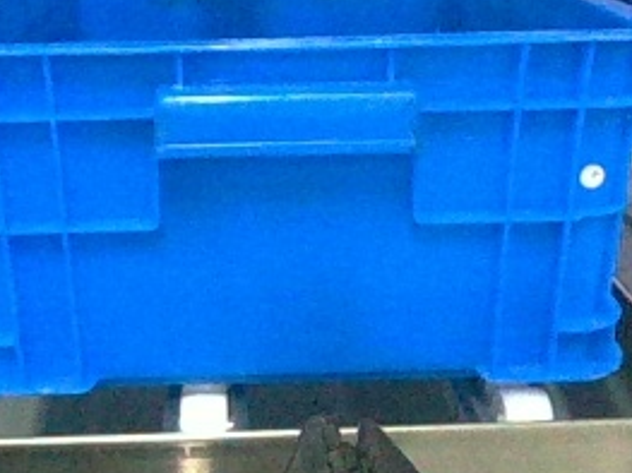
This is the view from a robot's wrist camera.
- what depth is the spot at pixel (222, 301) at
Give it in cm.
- About 42.9 centimeters
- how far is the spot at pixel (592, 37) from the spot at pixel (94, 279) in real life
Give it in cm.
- About 22.9 centimeters
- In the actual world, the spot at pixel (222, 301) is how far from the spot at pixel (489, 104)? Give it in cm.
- About 14.3 centimeters
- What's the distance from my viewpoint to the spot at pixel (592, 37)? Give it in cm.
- About 38.4 centimeters
